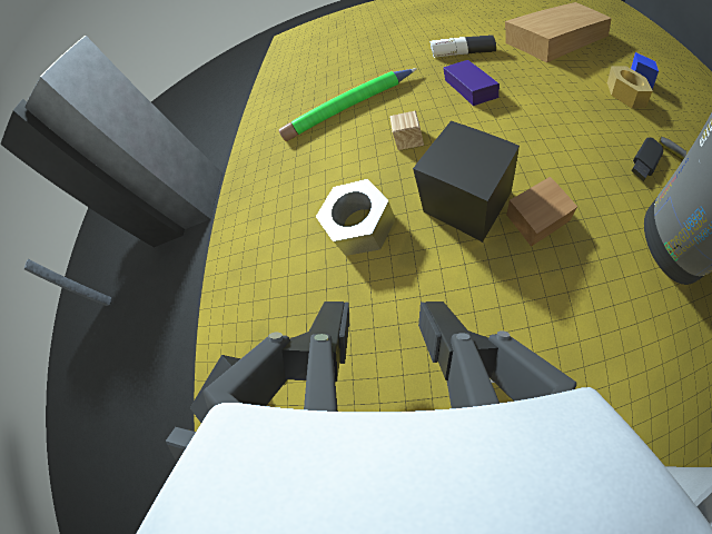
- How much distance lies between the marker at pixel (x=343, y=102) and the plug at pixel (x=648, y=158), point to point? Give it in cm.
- Straight line: 25.1 cm.
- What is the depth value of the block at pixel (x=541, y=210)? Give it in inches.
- Its depth is about 5.3 in.
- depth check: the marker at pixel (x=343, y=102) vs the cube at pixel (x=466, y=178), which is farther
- Probably the marker.
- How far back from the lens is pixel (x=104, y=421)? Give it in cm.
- The depth is 142.6 cm.
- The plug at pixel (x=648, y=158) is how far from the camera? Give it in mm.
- The camera is 126 mm from the plug at pixel (x=648, y=158).
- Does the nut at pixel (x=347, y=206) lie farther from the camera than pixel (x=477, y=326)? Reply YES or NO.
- YES
